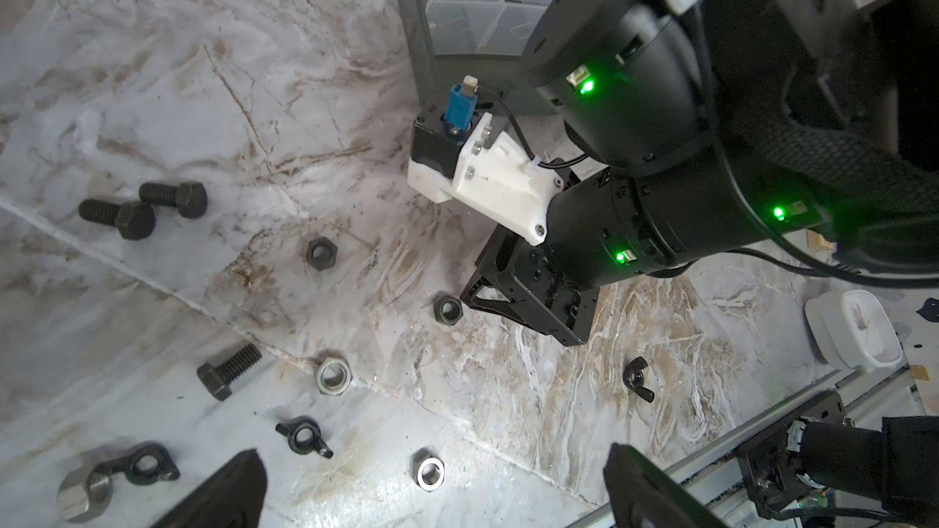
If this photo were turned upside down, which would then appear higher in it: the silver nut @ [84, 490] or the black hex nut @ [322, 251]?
The silver nut.
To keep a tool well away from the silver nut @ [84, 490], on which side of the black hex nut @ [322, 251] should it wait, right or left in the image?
Right.
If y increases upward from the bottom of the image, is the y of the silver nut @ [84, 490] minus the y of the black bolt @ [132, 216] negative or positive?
Negative.
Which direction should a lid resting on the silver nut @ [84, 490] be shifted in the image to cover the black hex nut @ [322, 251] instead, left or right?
Right.
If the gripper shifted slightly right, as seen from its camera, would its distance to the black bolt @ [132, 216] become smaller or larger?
Larger.
